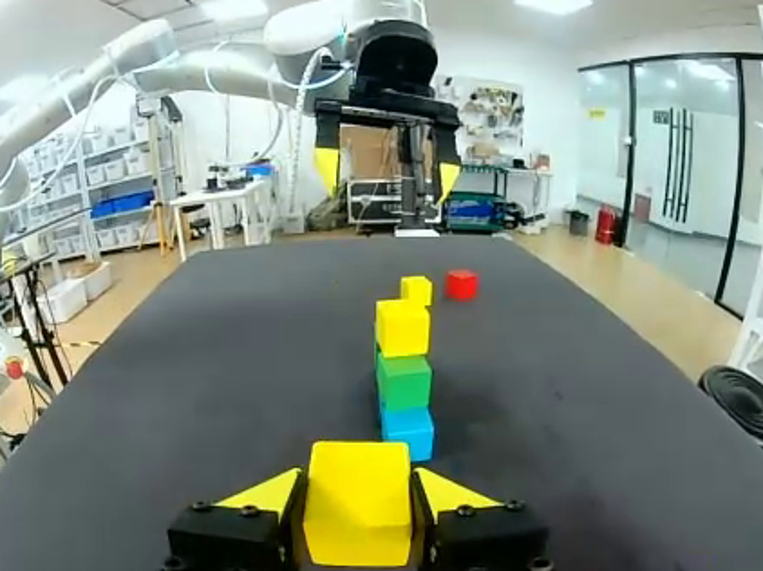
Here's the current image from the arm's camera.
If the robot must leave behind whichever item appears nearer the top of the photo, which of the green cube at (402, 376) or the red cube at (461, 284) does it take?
The green cube.
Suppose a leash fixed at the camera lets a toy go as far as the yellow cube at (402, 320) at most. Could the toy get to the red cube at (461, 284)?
No.
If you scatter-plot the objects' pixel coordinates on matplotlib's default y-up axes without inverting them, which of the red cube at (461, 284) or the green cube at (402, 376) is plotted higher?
The green cube.
